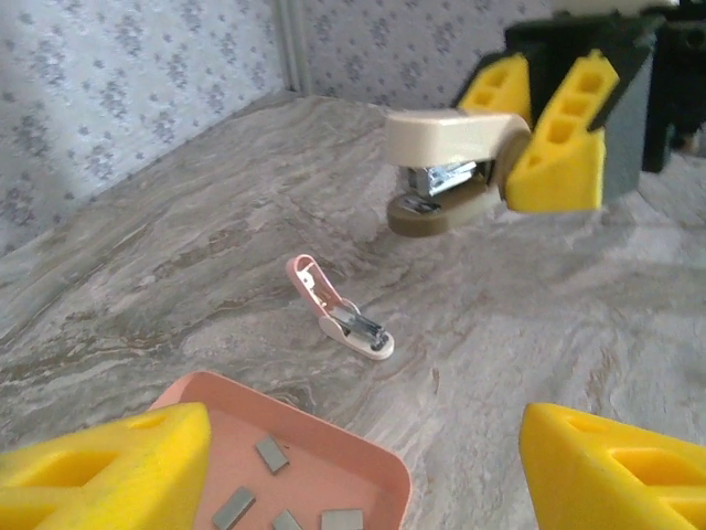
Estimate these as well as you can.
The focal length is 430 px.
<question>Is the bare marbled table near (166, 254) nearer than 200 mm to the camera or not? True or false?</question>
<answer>False.</answer>
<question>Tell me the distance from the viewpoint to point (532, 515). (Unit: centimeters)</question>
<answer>26.9 cm.</answer>
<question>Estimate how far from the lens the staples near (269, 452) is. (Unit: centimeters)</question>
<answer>30.3 cm.</answer>
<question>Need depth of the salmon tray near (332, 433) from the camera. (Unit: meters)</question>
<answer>0.277 m.</answer>
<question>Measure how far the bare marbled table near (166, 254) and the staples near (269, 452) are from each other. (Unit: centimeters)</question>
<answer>27.7 cm.</answer>
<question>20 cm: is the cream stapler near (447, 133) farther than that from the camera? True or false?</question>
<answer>False.</answer>
